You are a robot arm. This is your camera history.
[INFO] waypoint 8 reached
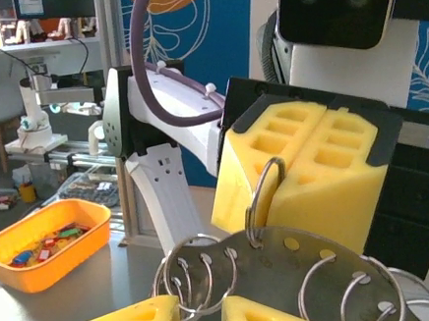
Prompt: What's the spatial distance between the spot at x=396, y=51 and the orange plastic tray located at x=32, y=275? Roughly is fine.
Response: 669 millimetres

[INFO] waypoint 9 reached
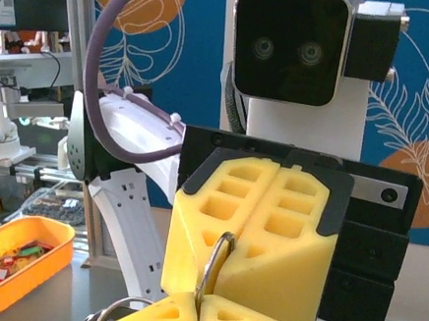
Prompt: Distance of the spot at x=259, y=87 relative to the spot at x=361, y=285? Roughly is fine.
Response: 88 millimetres

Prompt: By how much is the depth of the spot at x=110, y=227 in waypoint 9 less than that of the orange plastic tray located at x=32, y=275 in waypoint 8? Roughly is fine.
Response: 179 millimetres

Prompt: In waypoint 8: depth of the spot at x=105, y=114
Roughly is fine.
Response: 481 millimetres

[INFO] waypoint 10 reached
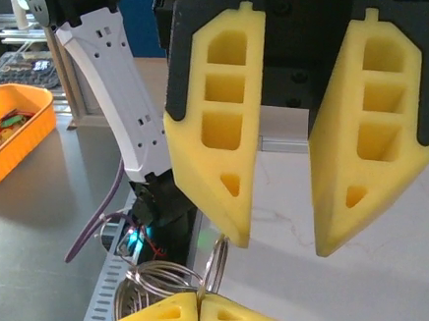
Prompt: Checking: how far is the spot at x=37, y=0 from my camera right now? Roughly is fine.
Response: 379 millimetres

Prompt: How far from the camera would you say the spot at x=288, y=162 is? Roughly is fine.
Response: 697 millimetres

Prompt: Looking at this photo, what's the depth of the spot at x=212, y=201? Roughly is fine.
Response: 103 millimetres

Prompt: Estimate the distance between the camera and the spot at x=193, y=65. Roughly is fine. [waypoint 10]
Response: 108 millimetres

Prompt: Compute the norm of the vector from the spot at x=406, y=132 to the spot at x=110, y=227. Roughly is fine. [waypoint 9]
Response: 487 millimetres

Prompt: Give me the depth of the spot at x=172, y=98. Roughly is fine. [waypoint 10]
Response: 105 millimetres

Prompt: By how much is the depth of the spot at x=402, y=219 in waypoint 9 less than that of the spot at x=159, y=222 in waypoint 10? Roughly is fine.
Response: 318 millimetres

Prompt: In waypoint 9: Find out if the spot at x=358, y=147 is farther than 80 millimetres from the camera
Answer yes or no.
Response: yes

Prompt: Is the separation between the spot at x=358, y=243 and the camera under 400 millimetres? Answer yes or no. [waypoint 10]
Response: no

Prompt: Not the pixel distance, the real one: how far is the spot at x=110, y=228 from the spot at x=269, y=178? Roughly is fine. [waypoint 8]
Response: 825 millimetres

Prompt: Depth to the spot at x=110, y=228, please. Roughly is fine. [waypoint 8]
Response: 874 millimetres

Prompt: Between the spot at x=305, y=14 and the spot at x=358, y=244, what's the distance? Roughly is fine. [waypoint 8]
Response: 93 millimetres

